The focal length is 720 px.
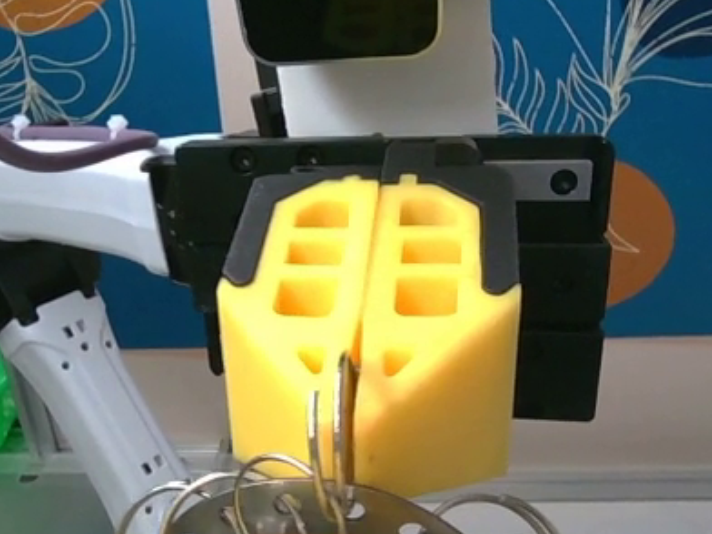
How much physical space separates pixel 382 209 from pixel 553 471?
738 mm

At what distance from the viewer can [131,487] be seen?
1.449 feet

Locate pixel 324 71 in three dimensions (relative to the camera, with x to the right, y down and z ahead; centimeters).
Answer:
(-0.8, -4.4, 16.6)

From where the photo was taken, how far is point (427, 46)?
0.15 m

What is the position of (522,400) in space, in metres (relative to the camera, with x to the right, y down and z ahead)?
(0.039, 0.032, 0.172)

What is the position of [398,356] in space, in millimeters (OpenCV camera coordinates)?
(6, 13, 105)

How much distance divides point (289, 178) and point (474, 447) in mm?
66

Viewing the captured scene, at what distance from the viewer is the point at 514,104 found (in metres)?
0.67

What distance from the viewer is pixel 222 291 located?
0.385ft

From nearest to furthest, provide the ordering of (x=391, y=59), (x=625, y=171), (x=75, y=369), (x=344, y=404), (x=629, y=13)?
(x=344, y=404), (x=391, y=59), (x=75, y=369), (x=629, y=13), (x=625, y=171)

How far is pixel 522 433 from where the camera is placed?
811 millimetres

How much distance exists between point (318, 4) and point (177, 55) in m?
0.55

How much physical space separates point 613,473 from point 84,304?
23.85 inches

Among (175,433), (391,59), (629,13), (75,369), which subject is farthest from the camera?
(175,433)

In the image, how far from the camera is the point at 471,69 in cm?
16.6

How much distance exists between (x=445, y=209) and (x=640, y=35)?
588mm

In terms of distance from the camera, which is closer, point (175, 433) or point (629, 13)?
point (629, 13)

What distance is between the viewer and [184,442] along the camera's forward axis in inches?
31.72

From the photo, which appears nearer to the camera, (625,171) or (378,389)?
(378,389)

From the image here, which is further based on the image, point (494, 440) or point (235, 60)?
point (235, 60)

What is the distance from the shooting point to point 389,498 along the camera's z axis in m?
0.10

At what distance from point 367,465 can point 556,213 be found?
94mm

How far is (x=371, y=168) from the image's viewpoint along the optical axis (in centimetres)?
15.2
